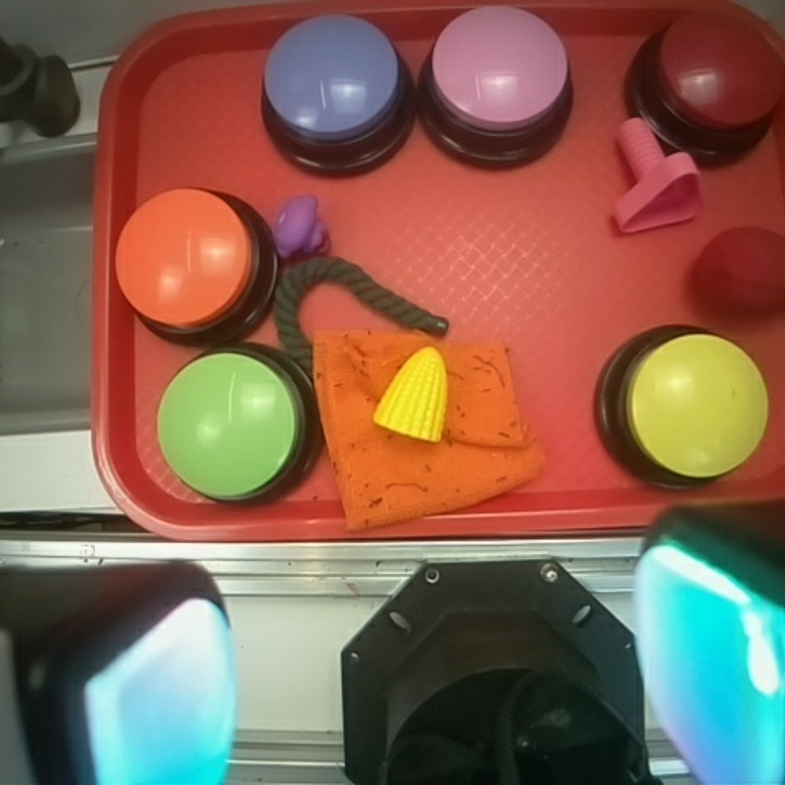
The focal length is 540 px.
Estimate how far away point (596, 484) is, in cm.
29.0
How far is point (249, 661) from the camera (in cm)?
27.7
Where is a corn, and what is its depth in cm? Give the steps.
Location: (414, 399)
Edge pixels: (405, 436), (430, 348)
Size in the image = √((430 - 405)² + (436 - 348)²) = 91 px
Real size ≈ 4.4 cm
Depth = focal length · real size / size in the image = 540 · 4.4 / 91 = 26.1 cm
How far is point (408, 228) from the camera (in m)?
0.296
